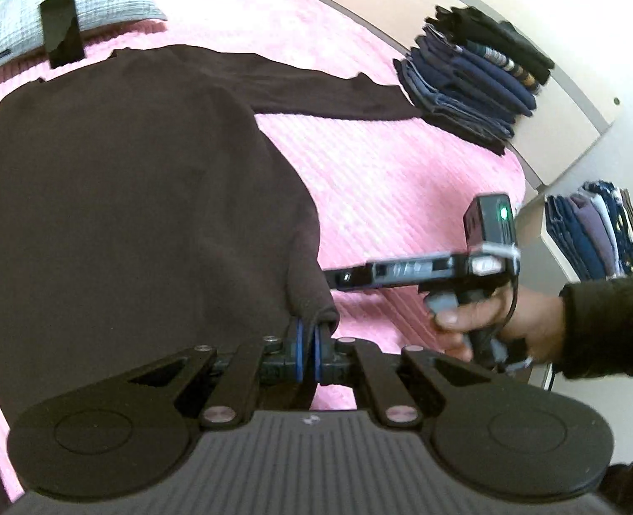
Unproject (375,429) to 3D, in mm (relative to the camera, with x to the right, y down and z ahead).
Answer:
(12, 36, 58)

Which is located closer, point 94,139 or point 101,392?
point 101,392

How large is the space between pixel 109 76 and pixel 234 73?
9.20 inches

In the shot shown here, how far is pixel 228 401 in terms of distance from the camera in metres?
0.067

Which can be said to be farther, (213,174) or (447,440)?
(213,174)

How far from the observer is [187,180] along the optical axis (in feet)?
1.108

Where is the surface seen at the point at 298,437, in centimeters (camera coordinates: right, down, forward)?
(-0.4, 3.6, 5.5)

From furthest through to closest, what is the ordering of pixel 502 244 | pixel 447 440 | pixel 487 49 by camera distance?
pixel 487 49 → pixel 502 244 → pixel 447 440

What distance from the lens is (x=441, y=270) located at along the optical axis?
0.883 feet

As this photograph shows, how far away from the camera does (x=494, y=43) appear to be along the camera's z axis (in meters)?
0.577

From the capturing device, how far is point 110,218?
28.2 cm

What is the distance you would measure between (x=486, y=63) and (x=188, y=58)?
0.728 m

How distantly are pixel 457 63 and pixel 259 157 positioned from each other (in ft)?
2.005

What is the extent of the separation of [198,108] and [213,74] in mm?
118

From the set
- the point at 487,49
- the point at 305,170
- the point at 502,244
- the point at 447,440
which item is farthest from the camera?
the point at 487,49

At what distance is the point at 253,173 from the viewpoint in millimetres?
369

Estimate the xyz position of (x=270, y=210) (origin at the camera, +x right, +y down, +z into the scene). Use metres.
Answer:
(-0.054, -0.055, 0.356)

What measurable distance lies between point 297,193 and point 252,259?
0.377 feet

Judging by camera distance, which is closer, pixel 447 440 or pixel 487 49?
pixel 447 440

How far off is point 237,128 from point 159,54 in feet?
0.885

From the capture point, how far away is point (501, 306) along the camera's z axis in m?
0.263

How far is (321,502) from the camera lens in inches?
1.53

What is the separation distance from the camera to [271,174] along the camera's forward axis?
380mm
